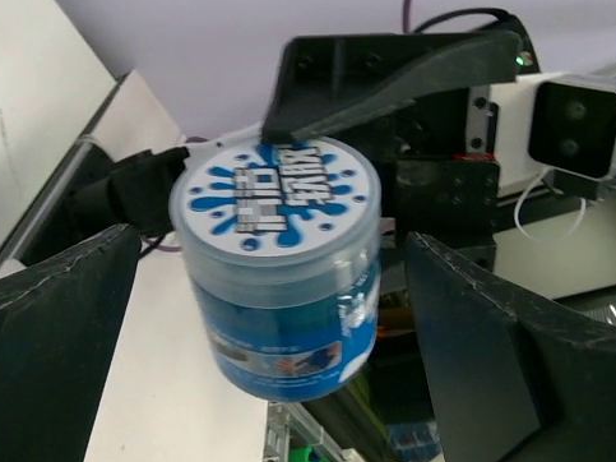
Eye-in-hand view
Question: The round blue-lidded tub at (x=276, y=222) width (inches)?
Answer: Roughly 2.2 in.

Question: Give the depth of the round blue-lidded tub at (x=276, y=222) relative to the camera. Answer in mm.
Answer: The camera is 142 mm from the round blue-lidded tub at (x=276, y=222).

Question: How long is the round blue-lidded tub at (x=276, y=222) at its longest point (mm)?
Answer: Looks like 83 mm.

